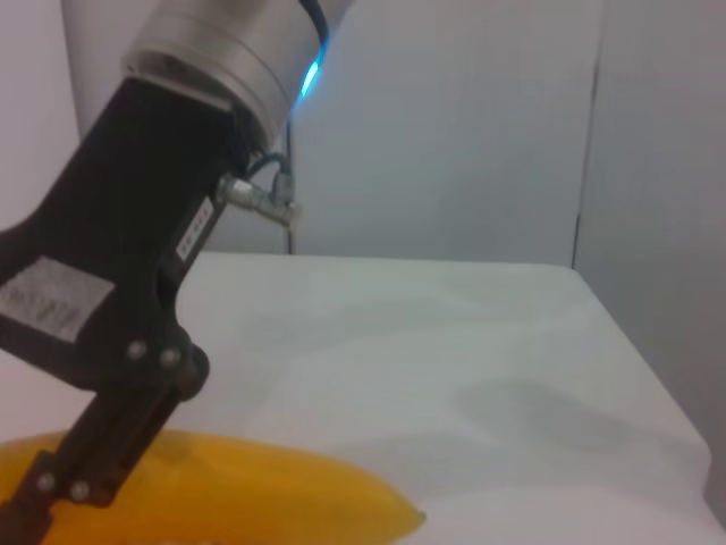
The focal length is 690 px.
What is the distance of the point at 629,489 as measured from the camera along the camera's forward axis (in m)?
0.406

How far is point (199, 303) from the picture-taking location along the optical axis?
66.0cm

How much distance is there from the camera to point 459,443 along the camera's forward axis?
44.6 cm

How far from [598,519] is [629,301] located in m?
0.453

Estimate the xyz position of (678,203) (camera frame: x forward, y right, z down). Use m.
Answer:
(0.688, 0.319, -0.071)

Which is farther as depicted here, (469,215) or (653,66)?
(469,215)

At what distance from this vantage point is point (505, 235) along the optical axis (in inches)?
34.03

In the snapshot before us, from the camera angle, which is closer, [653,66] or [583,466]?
[583,466]

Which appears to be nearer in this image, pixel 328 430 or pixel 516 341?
pixel 328 430

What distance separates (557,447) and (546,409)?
51 mm

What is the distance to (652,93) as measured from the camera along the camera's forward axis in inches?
28.71

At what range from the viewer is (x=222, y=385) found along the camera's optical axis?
1.659 feet

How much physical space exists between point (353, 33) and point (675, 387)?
1.670ft

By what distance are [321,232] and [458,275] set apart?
19.7 centimetres

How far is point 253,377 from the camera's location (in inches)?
20.52

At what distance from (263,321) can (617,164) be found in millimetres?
449

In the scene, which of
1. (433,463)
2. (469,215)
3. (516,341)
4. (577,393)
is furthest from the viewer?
(469,215)

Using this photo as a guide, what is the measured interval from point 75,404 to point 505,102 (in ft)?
1.895

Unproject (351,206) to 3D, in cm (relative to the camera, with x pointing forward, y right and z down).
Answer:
(85.6, -0.5, -8.7)

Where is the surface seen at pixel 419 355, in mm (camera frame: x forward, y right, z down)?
(569, 53, 66)

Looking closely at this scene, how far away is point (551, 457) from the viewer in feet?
1.430

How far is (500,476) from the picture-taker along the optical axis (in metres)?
0.412

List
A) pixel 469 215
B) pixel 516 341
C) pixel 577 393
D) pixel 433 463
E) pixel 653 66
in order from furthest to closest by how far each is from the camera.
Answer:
pixel 469 215 > pixel 653 66 > pixel 516 341 > pixel 577 393 > pixel 433 463
